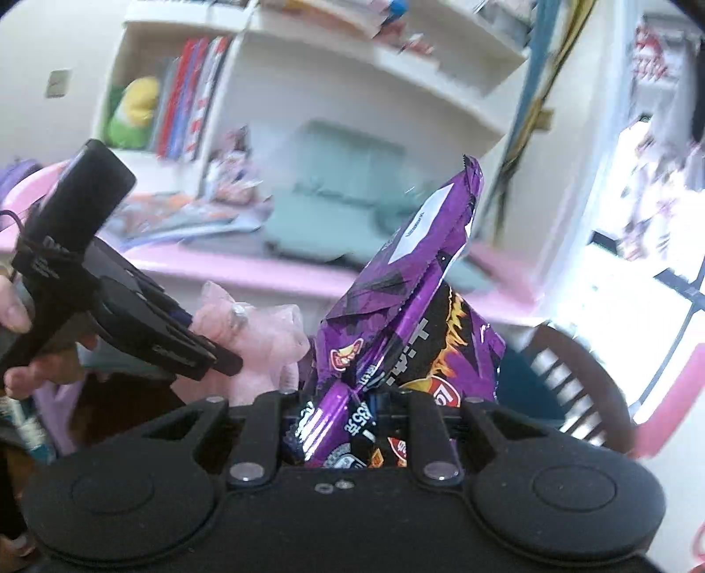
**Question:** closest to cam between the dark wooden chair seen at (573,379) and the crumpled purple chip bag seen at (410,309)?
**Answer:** The crumpled purple chip bag

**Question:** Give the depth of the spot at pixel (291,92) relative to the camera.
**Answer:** Around 0.733 m

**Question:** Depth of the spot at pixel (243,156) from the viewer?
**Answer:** Around 0.728 m

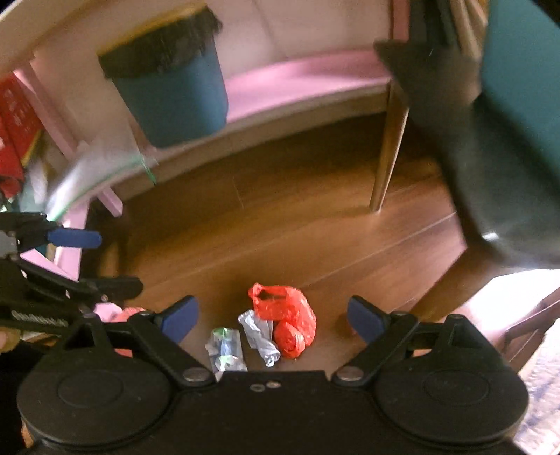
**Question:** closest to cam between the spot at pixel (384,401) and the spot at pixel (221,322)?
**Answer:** The spot at pixel (384,401)

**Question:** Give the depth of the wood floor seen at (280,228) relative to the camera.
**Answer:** Around 0.667 m

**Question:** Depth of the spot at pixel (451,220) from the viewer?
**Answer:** Around 0.587 m

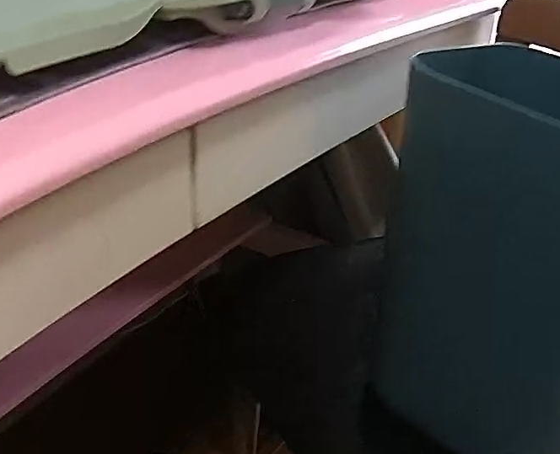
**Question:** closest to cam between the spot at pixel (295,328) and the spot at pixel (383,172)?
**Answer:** The spot at pixel (295,328)

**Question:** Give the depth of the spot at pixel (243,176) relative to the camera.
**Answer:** Around 0.420 m

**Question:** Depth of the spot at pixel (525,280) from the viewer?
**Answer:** Around 0.382 m

